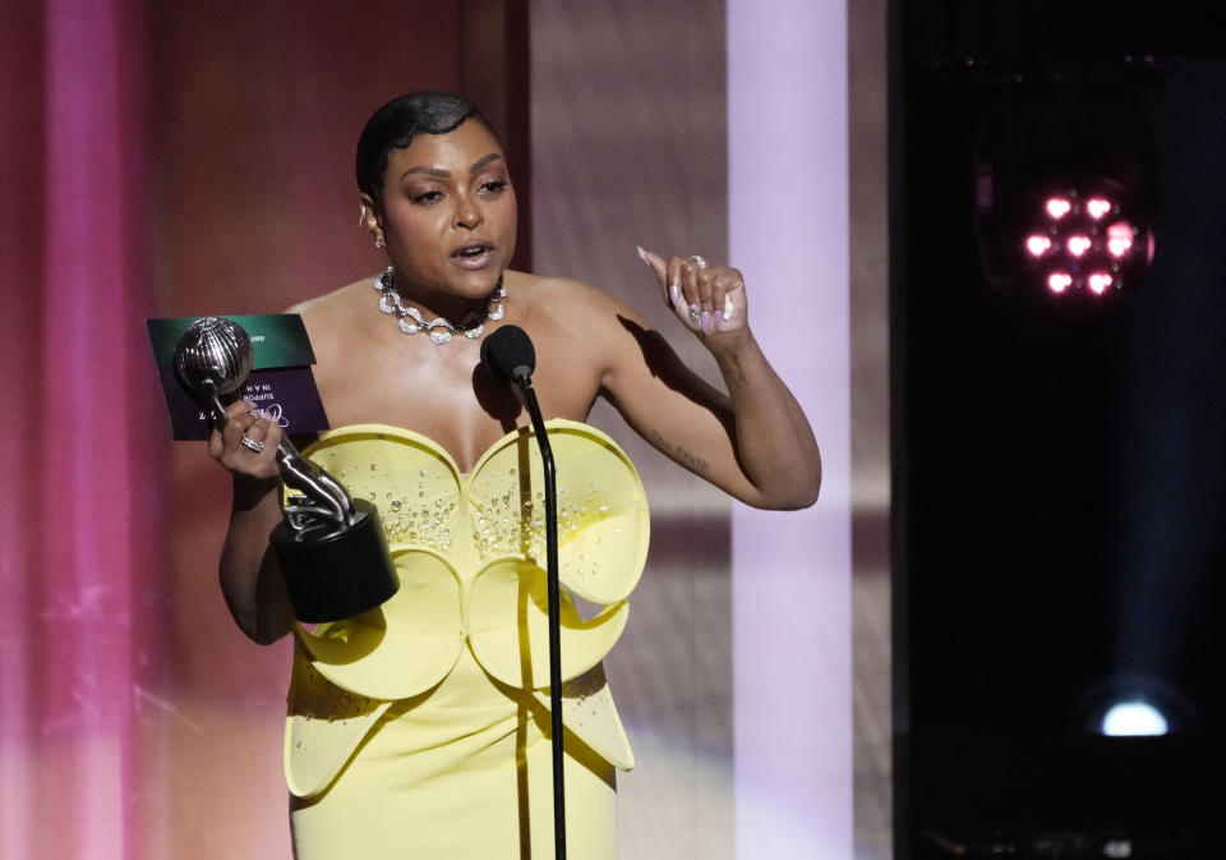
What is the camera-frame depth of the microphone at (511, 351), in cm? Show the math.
Edge pixels: (509, 324), (509, 385)
Physical size parallel to the image plane: about 5.8 cm
Apparent size = 385 - 324 = 61 px
Focal length: about 16200 px
Depth = focal length * physical size / apparent size = 16200 * 5.8 / 61 = 1540.3 cm
